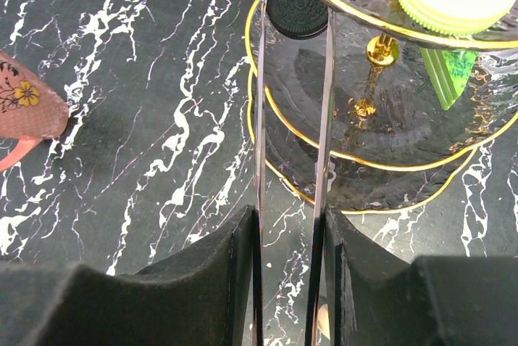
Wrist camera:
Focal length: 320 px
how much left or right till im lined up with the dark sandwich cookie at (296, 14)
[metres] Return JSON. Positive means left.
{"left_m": -0.005}
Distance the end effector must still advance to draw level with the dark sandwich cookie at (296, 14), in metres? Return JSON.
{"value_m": 0.070}
